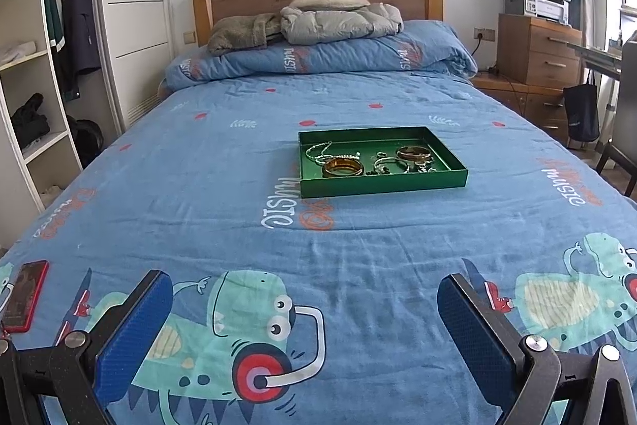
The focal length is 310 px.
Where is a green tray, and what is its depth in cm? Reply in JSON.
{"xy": [383, 186], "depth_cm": 51.0}
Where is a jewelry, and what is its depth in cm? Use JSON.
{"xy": [377, 156], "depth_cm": 63.0}
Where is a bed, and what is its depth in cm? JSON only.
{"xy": [248, 242], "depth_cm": 43.6}
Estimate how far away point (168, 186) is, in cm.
59.7
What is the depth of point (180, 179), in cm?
61.4
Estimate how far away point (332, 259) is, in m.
0.399
